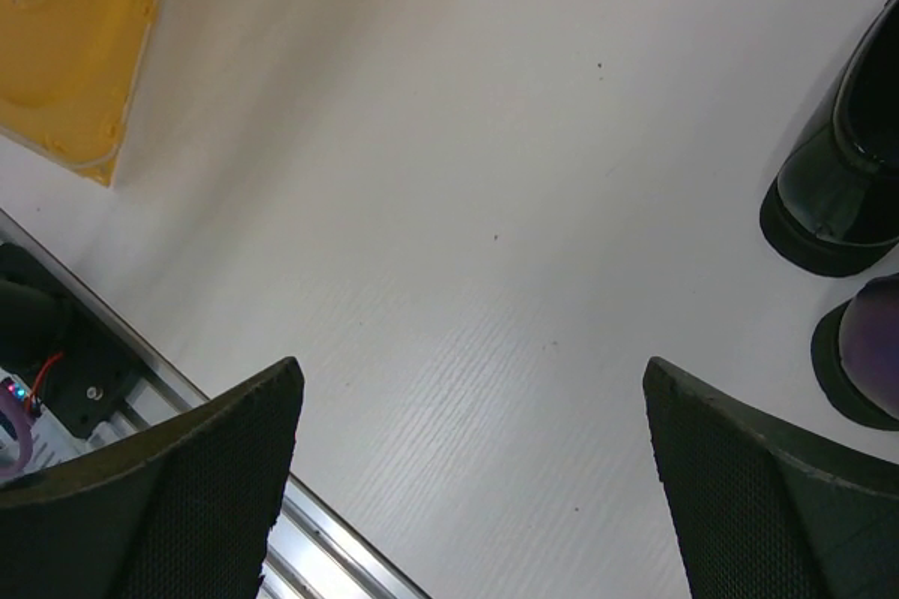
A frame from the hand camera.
Which side should the gripper move toward to increase its distance from the dark purple shoe at x=887, y=346?
A: left B: right

A

Measured from the camera's view, what's the offset of the glossy black shoe at x=874, y=159 from the dark purple shoe at x=887, y=346 in left/right, up/down and forward/back?
A: left 4 millimetres, up 82 millimetres, forward 2 millimetres B: left 4 millimetres, down 82 millimetres, forward 2 millimetres

A

